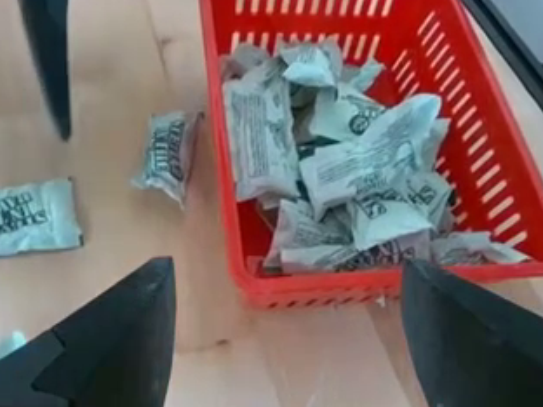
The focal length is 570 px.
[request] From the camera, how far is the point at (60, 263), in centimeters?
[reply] 21.3 centimeters
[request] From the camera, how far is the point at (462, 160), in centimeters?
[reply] 23.2 centimeters
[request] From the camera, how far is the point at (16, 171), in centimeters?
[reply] 22.8 centimeters
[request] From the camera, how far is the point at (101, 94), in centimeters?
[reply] 25.6 centimeters
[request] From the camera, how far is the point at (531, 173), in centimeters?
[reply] 20.1 centimeters
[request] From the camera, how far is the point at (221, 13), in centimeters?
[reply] 24.9 centimeters
